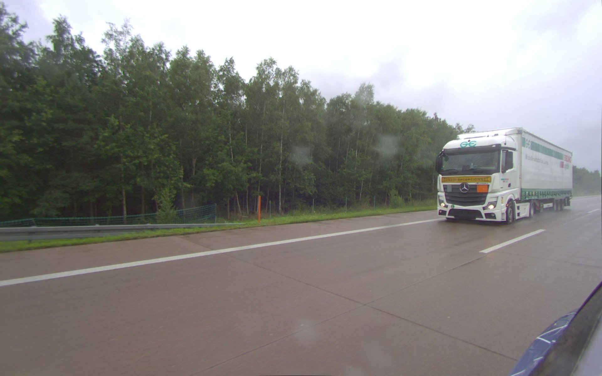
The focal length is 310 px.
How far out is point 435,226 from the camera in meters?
11.4

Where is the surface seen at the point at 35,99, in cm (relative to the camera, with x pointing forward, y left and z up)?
(1887, 1585, 497)

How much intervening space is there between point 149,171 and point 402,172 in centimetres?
3327

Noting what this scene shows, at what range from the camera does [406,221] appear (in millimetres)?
12670

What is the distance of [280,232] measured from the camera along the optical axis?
9.82m

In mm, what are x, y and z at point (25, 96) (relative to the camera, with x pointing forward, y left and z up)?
(18541, 16159, 5057)

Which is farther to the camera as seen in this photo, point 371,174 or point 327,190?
point 371,174

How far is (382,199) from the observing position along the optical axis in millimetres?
41415

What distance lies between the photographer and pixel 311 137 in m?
31.3

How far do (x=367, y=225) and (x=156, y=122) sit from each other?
20.5 meters

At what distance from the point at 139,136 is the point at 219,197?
33.1 feet

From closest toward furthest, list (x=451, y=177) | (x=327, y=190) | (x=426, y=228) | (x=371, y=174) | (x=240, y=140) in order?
1. (x=426, y=228)
2. (x=451, y=177)
3. (x=240, y=140)
4. (x=327, y=190)
5. (x=371, y=174)

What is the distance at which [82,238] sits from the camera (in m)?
8.18

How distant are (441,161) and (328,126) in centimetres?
3086

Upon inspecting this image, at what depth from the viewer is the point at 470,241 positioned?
8223mm

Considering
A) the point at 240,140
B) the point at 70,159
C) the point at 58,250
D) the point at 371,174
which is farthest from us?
the point at 371,174

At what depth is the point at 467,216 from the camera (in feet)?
41.4

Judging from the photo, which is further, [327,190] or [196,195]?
[327,190]

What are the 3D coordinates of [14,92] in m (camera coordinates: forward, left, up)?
(20.34, 18.45, 5.78)

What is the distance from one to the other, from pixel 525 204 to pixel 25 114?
89.0ft

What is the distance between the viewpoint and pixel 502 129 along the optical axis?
1343cm

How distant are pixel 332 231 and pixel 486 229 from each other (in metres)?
5.34

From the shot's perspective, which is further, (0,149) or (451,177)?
(0,149)
